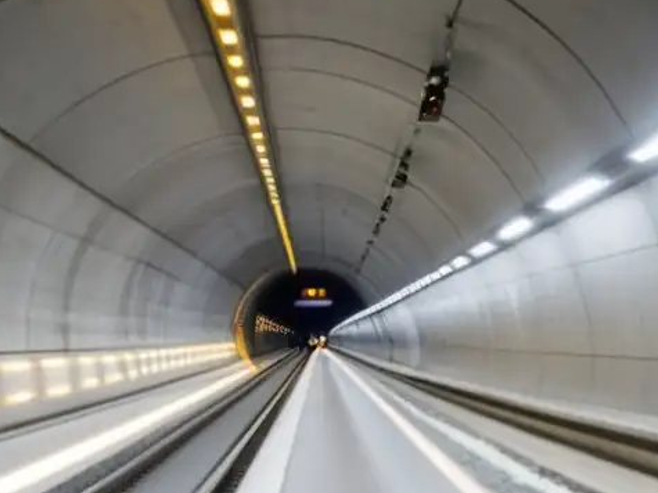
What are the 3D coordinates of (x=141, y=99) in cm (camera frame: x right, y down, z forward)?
(-264, -206, 930)

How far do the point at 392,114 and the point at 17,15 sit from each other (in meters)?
5.36

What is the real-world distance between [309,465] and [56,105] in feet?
18.6

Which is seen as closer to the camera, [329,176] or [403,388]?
[329,176]

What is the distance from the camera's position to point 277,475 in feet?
26.5

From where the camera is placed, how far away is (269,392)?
73.4 feet

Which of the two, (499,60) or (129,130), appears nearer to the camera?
(499,60)

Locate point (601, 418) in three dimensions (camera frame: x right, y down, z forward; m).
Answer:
(3.62, 2.30, 8.63)

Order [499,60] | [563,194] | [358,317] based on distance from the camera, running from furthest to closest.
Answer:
1. [358,317]
2. [563,194]
3. [499,60]

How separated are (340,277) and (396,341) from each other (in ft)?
34.4

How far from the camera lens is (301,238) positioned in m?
27.1

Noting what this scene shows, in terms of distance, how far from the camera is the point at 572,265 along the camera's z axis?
10736 mm

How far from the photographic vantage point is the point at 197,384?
946 inches

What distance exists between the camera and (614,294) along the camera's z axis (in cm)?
967

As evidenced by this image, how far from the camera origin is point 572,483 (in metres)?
7.24

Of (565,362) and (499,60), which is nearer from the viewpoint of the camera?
(499,60)

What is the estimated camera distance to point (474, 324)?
18.3 m

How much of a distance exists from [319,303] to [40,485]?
40.6 meters

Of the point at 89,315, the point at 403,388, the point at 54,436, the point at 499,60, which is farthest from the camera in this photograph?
the point at 403,388

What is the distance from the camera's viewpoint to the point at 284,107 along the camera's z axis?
10785mm

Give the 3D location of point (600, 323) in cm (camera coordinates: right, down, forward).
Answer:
(434, 125, 1045)

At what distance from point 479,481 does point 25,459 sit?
241 inches

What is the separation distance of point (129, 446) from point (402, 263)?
44.5 ft
